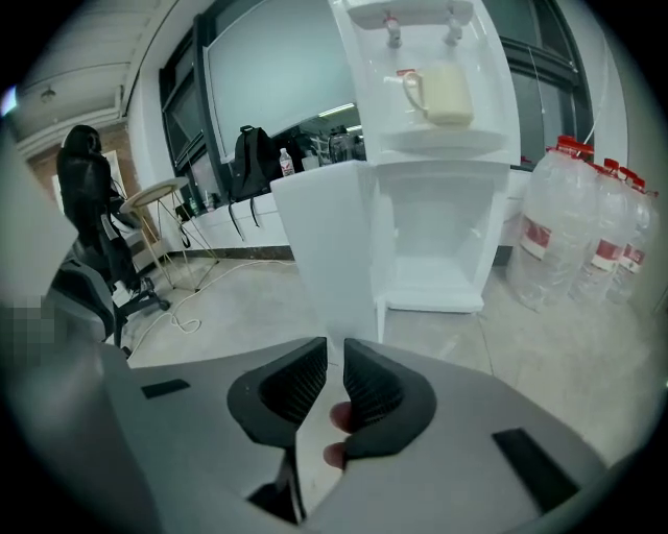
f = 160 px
Please report the distance between the lens and the spot at x=228, y=218.
Answer:
~0.941 m
Let me check the distance from the spot at x=452, y=295 to the spot at x=415, y=342.
Answer:
~0.168 m
How much distance separates the camera from the spot at x=444, y=348?
Answer:
~0.319 m
Find the depth of the spot at x=211, y=236.
Answer:
~1.145 m
ok so the spot at x=252, y=246 and the spot at x=467, y=227, which one is further away from the camera in this shot
Answer:
The spot at x=252, y=246
What's the depth of the spot at x=415, y=342 in this frame?
Answer:
~0.357 m
Please verify whether the lens is less than 0.2 m from the spot at x=452, y=295.
Answer:
Nope
Quick check: how far is the spot at x=228, y=218 from the spot at x=444, y=348?
Answer:
~1.282 m
